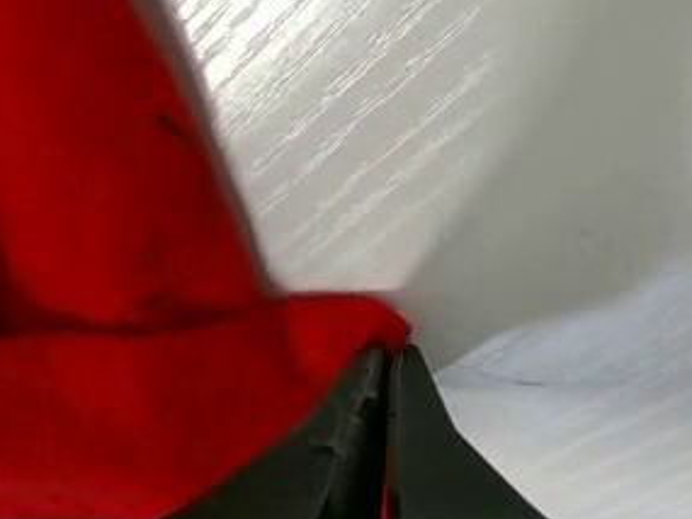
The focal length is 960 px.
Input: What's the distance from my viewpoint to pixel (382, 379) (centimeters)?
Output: About 13.1 centimeters.
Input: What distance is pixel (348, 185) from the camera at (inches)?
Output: About 5.2 inches.
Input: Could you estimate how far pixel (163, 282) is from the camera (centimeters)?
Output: About 14.5 centimeters.
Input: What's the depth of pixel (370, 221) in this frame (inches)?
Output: About 5.3 inches.
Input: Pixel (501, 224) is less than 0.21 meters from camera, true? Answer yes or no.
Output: Yes.
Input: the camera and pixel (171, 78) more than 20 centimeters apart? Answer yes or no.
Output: No.
